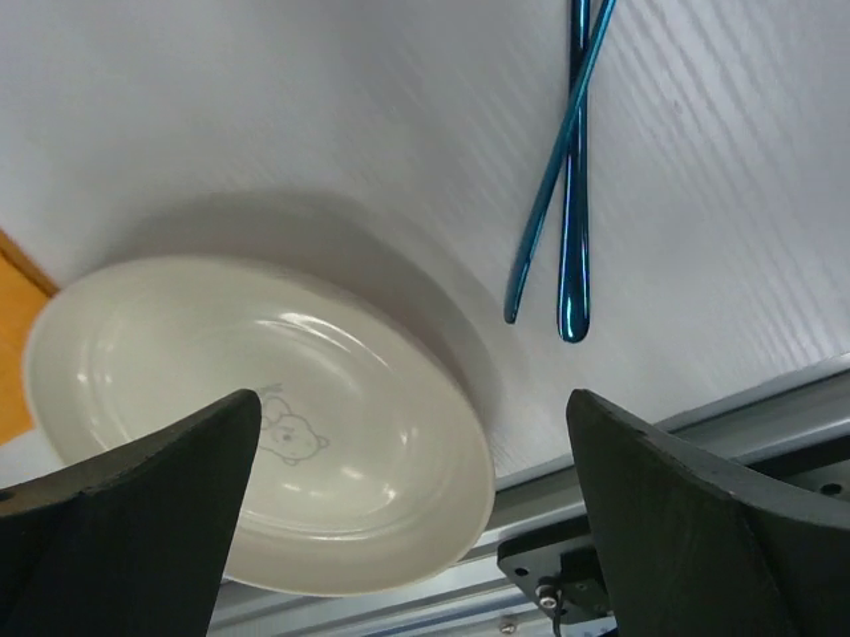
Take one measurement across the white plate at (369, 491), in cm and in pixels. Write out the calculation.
True size ≈ 20.9 cm
Edges: (74, 284), (460, 556)
Size in pixels = √((460 − 74)² + (556 − 284)²) = 472 px
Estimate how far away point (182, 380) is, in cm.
23.6
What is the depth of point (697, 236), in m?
0.164
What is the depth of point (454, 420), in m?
0.227
